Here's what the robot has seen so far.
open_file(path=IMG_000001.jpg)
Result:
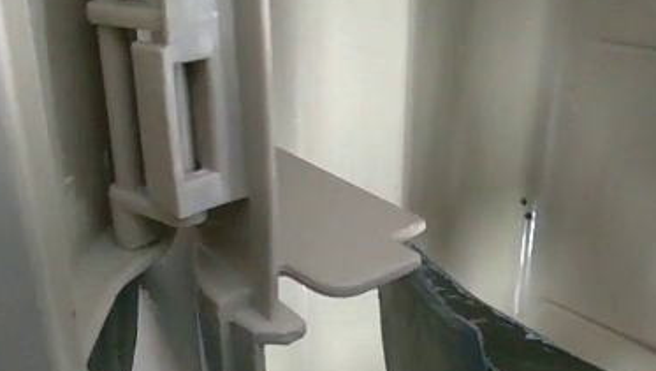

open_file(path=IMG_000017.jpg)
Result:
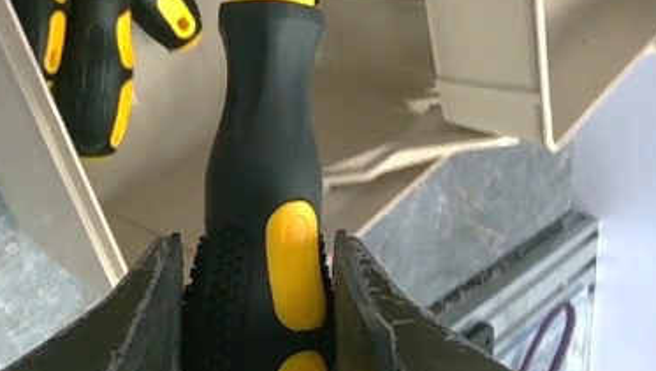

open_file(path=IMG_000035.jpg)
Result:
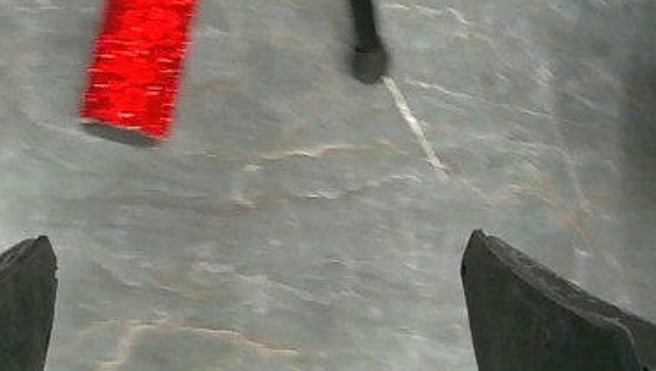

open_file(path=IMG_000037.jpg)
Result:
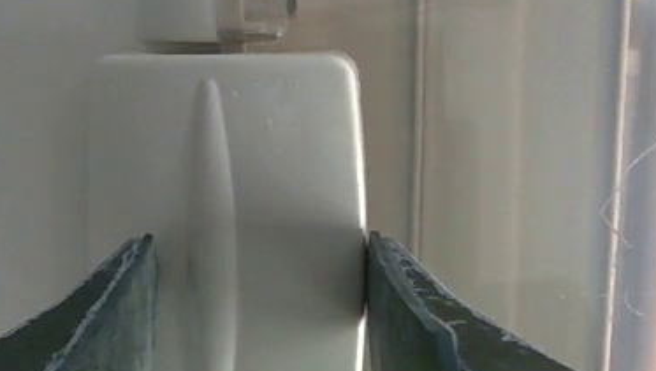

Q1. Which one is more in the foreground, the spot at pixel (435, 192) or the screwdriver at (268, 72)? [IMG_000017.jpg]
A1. the screwdriver at (268, 72)

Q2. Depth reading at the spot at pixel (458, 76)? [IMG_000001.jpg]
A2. 0.238 meters

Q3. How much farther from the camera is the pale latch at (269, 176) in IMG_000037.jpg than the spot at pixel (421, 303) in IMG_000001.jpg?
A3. 0.035 meters

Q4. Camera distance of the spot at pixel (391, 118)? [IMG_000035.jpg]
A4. 0.390 meters

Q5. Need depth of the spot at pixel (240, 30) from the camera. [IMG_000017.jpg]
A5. 0.136 meters

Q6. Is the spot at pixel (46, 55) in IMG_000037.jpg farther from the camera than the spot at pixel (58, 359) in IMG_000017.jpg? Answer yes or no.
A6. yes

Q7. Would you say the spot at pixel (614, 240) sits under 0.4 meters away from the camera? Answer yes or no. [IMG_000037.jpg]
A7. yes

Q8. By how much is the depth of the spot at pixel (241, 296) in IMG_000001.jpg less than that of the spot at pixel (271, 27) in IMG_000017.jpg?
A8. 0.036 meters

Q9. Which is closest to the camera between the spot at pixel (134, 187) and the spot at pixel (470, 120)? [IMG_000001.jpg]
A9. the spot at pixel (134, 187)

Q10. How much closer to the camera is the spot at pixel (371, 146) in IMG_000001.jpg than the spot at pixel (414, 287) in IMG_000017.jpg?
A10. 0.308 meters

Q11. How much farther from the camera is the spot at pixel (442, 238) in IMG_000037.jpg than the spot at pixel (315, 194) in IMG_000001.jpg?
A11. 0.046 meters

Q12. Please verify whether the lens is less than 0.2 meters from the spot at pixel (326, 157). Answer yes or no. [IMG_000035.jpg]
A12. no

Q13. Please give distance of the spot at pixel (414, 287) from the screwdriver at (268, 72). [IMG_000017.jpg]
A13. 0.419 meters

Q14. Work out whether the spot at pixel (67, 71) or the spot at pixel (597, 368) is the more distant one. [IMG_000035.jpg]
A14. the spot at pixel (67, 71)

